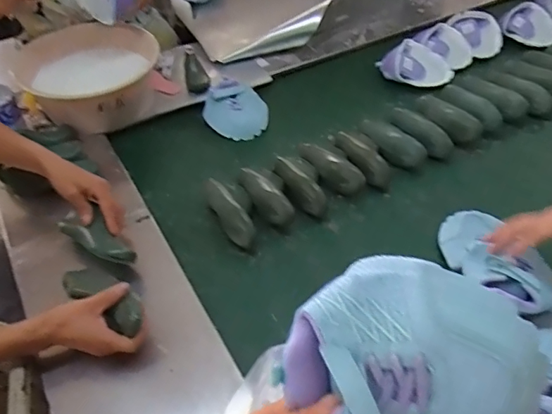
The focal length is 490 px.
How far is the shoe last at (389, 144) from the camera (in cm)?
101.2
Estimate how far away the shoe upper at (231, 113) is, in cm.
110.5
